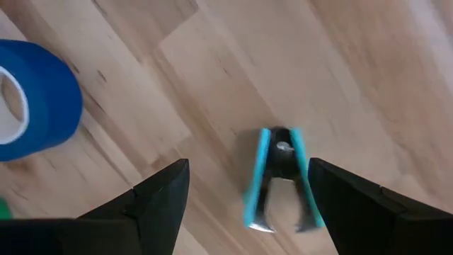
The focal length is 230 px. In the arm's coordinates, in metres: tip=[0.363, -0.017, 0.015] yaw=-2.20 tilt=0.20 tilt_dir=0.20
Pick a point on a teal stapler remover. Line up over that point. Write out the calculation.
Teal stapler remover: pixel (279, 178)
Spot straight below the gripper: (254, 159)
Offset right in the picture ~ 0.014 m
Offset up in the picture ~ -0.011 m
Picture right, in the arm's axes = (cos(yaw), sin(yaw)) = (cos(-2.20), sin(-2.20)) = (-0.589, -0.808)
Picture up, in the arm's axes = (-sin(yaw), cos(yaw)) = (0.808, -0.589)
Move = offset right * picture right + offset up * picture up = 0.014 * (-0.589, -0.808) + (-0.011) * (0.808, -0.589) = (-0.017, -0.005) m
New position = tip + move = (0.363, -0.017) + (-0.017, -0.005) = (0.346, -0.022) m
Length of the move = sqrt((-0.017)**2 + (-0.005)**2) = 0.018 m
Already lined up (within 0.02 m)? 0.018 < 0.02, so yes
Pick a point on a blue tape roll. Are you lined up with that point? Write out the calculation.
Blue tape roll: pixel (28, 100)
Spot straight below the gripper: (254, 159)
Offset right in the picture ~ -0.107 m
Offset up in the picture ~ 0.031 m
Picture right, in the arm's axes = (cos(yaw), sin(yaw)) = (cos(-2.20), sin(-2.20)) = (-0.589, -0.808)
Picture up, in the arm's axes = (-sin(yaw), cos(yaw)) = (0.808, -0.589)
Move = offset right * picture right + offset up * picture up = -0.107 * (-0.589, -0.808) + 0.031 * (0.808, -0.589) = (0.088, 0.068) m
New position = tip + move = (0.363, -0.017) + (0.088, 0.068) = (0.451, 0.051) m
Length of the move = sqrt(0.088**2 + 0.068**2) = 0.111 m
Lined up (within 0.02 m)? 0.111 >= 0.02, so no
